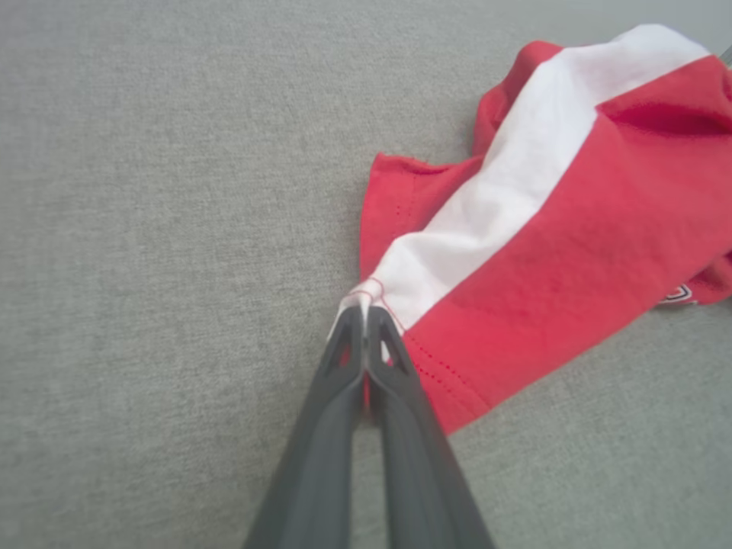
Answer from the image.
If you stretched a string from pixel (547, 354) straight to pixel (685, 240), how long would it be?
0.070 meters
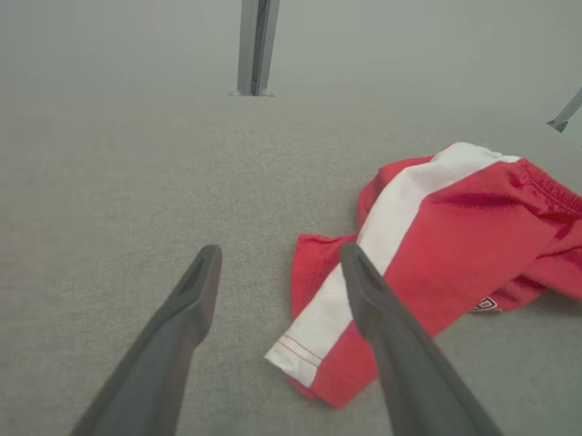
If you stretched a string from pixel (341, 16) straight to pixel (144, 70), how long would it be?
0.411 meters
